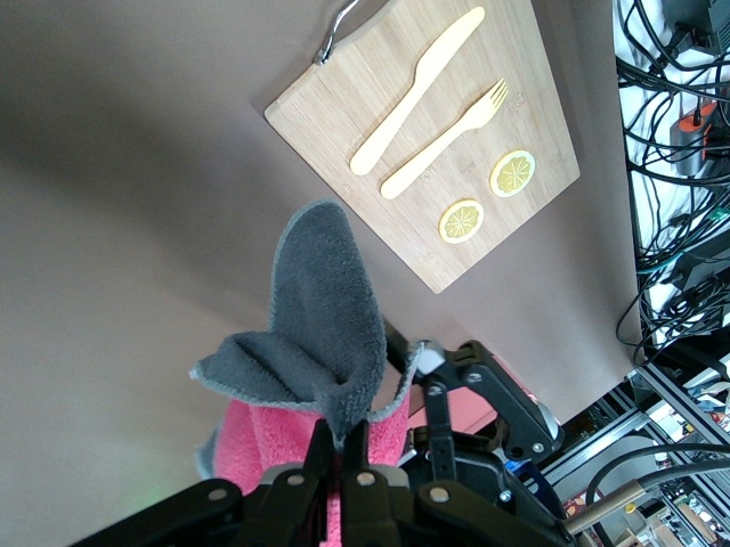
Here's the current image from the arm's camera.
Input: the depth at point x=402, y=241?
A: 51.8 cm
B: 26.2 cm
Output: A: 51.8 cm
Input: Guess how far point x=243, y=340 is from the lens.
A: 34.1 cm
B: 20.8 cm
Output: B: 20.8 cm
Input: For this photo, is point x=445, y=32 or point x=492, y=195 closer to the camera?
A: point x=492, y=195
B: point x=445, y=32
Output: B: point x=445, y=32
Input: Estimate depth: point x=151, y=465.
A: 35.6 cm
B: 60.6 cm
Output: B: 60.6 cm
